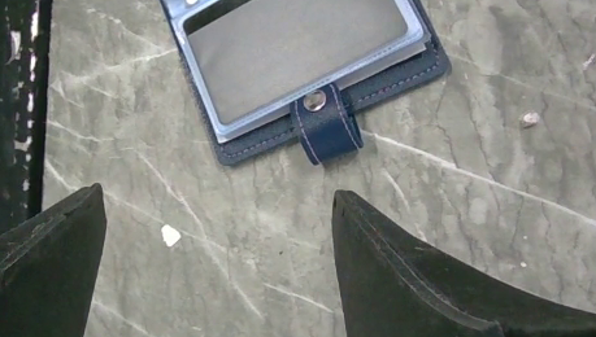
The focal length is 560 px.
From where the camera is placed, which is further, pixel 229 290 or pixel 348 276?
pixel 229 290

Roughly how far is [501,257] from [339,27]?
110mm

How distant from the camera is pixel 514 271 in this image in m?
0.23

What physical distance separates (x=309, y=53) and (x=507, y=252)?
109 millimetres

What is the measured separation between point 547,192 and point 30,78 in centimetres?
24.4

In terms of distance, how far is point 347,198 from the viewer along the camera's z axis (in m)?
0.14

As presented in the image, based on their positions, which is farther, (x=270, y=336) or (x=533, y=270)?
(x=270, y=336)

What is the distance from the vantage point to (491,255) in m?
0.23

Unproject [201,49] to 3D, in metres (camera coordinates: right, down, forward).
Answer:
(-0.043, -0.052, 0.243)

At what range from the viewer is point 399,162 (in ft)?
0.78

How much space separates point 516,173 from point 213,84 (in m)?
0.13

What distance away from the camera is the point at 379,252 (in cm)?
10.3

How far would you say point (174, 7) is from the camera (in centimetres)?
24.8

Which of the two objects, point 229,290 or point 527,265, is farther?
point 229,290

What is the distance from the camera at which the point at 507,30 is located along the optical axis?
22.8 centimetres

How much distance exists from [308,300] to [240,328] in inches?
1.33

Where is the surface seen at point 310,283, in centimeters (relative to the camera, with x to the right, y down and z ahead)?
(0.5, 4.9, 24.6)

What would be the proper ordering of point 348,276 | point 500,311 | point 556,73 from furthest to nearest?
point 556,73
point 348,276
point 500,311

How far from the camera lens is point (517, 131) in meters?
0.23

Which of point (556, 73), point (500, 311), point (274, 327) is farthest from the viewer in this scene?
point (274, 327)

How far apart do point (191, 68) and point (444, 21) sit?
0.11 metres

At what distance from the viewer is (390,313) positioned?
9.6 cm

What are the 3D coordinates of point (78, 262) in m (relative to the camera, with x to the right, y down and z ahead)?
(-0.049, 0.021, 0.121)
